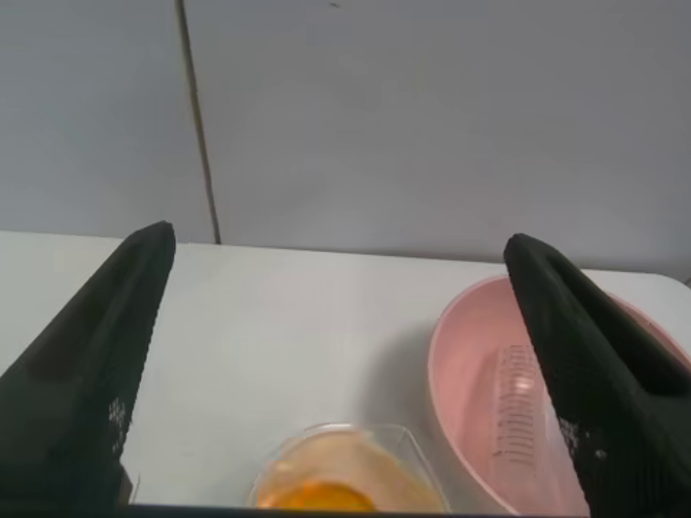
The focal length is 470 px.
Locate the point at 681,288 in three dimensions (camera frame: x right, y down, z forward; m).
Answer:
(0.271, 0.024, 0.403)

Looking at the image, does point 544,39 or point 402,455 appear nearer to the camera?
point 544,39

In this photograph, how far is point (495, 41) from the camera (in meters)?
0.25

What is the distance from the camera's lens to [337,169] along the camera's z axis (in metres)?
0.32

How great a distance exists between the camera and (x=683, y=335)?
37.4 cm

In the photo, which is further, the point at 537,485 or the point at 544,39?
the point at 537,485

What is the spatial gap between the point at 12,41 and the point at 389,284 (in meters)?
0.29

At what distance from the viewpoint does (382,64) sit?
25.8 centimetres

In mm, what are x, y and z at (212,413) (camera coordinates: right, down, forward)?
(-86, 100, 292)

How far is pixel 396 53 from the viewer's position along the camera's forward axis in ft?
0.83

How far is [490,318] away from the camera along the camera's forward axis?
0.31 m

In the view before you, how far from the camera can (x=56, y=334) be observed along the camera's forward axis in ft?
0.26

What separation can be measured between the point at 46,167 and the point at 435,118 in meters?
0.27

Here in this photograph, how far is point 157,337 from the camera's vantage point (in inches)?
12.63

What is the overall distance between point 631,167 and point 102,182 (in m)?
0.36

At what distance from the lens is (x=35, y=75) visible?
10.14 inches

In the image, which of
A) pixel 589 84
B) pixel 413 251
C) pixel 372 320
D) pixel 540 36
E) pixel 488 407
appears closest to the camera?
pixel 540 36

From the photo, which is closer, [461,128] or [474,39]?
[474,39]

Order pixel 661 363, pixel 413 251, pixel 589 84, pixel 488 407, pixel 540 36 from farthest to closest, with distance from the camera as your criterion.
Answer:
pixel 413 251 > pixel 488 407 > pixel 589 84 > pixel 540 36 > pixel 661 363

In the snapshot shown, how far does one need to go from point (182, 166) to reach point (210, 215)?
0.05 m

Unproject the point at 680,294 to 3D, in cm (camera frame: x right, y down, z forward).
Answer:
(26.7, 2.8, 39.8)

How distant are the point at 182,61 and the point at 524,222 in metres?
0.26

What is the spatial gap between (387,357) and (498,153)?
15.5cm
